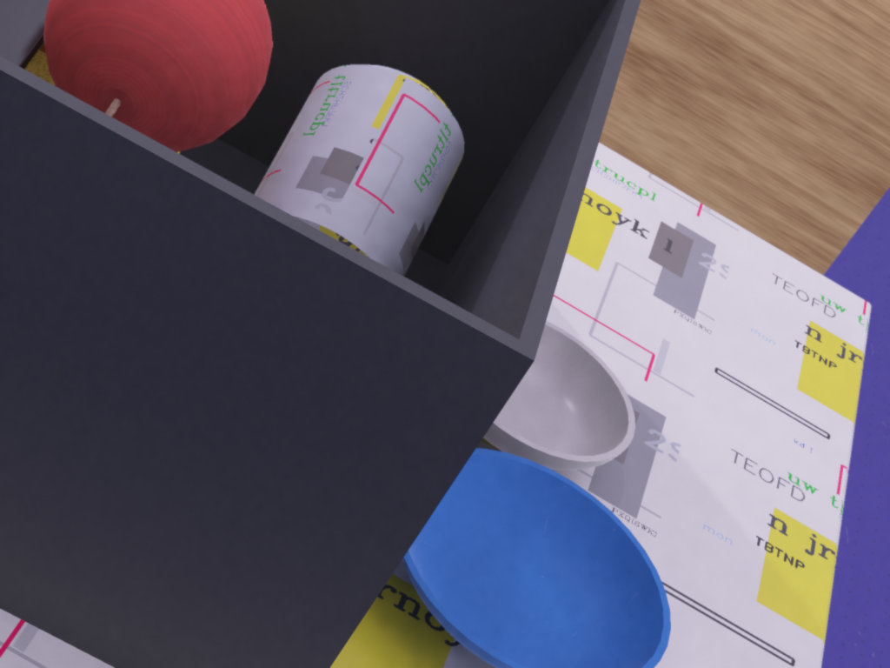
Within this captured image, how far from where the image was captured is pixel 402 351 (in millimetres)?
524

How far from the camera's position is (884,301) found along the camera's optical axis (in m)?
2.536

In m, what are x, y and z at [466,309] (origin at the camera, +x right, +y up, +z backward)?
(0.007, 0.009, -0.688)

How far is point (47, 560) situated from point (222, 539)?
5.7 cm

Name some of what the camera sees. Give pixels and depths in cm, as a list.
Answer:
- bowl (537, 571): 72.6 cm

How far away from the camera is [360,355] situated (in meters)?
0.527

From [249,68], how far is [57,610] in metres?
0.184

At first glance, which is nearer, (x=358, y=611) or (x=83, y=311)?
(x=83, y=311)

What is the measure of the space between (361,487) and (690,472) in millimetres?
304

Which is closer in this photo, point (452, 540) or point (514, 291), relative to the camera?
point (514, 291)

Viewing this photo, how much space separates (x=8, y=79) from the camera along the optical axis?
504 mm

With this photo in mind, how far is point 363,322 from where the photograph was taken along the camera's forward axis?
1.709 feet

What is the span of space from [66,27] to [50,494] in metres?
0.157

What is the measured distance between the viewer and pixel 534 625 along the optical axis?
70.2cm

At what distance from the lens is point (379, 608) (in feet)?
2.226

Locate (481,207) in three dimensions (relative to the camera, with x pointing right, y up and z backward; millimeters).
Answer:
(16, 53, -835)

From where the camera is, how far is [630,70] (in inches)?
46.75

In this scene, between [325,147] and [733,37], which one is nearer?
[325,147]
